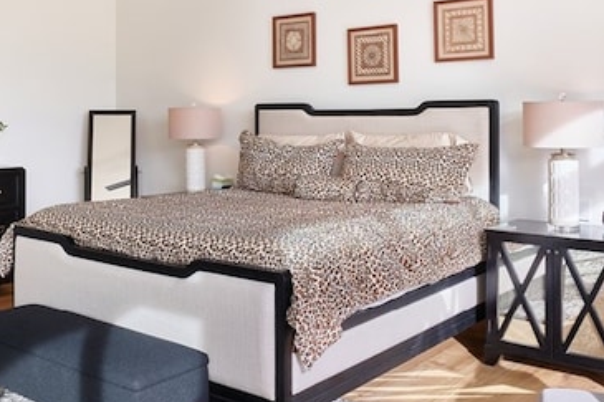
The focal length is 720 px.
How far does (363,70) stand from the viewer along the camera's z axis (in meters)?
5.07

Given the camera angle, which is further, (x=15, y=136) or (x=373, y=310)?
(x=15, y=136)

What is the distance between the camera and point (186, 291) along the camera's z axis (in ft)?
9.51

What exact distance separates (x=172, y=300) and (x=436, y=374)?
1476 mm

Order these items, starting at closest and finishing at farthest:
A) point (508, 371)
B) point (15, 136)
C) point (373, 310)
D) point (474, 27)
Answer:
point (373, 310), point (508, 371), point (474, 27), point (15, 136)

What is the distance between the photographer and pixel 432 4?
4732mm

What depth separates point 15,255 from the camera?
3.82 meters

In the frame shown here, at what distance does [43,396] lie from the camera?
2752 mm

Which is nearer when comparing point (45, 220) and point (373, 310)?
point (373, 310)

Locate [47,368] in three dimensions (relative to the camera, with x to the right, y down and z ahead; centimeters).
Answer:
(-98, 64, 273)

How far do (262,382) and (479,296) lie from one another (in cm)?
185

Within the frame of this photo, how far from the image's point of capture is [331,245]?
292 cm

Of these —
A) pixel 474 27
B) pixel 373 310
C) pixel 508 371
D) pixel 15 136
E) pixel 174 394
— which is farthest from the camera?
pixel 15 136

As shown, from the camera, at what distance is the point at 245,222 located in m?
3.32

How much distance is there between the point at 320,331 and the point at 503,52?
255 cm

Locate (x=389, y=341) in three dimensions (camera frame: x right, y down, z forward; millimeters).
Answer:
(401, 644, 3230)

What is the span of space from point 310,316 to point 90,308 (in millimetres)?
1258

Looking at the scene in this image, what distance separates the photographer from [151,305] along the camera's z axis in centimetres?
305

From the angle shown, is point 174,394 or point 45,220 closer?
point 174,394

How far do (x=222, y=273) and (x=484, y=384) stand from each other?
4.98 feet

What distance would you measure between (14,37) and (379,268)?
13.7ft

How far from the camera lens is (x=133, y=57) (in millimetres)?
6571

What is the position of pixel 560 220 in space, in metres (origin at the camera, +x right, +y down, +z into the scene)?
(1.37, 0.11, 3.78)
